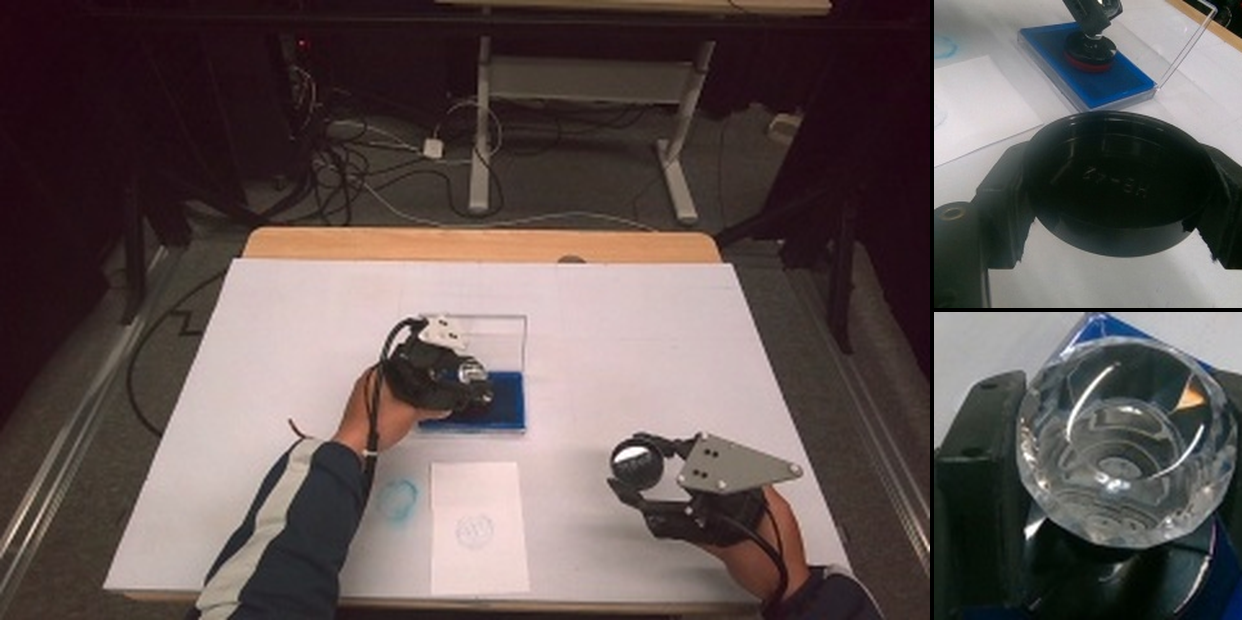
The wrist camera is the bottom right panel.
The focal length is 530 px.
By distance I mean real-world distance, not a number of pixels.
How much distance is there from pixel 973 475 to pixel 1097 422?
0.82 inches

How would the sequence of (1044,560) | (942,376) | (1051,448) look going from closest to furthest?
(1051,448) → (1044,560) → (942,376)

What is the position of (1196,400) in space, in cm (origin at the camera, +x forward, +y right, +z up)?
(8.5, 1.8, 1.1)

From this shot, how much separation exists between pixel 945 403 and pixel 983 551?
9.8 centimetres

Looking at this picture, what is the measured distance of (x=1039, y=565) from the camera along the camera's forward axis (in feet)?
0.35

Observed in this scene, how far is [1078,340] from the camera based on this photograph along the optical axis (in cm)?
15.9

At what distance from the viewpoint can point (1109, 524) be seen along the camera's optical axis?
3.24 inches

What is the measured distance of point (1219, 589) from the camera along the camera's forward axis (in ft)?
0.43

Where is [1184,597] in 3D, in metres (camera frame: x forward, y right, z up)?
(0.115, 0.021, -0.028)

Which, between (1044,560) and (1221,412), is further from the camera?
(1044,560)

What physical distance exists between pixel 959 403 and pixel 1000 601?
0.10m

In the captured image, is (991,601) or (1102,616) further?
(1102,616)

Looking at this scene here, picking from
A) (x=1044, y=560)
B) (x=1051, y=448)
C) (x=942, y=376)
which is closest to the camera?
(x=1051, y=448)

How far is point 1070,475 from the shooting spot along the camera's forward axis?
82mm

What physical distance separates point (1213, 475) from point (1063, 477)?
0.02 meters

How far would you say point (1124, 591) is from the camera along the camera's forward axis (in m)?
0.11

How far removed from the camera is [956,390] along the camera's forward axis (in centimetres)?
17.0

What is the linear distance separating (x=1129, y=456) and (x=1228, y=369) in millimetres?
108

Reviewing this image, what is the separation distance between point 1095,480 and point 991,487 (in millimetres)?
16

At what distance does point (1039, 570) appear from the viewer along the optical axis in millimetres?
106

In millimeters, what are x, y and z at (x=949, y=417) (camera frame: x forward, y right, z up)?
(165, -43, 15)

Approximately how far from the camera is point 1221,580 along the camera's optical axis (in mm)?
133
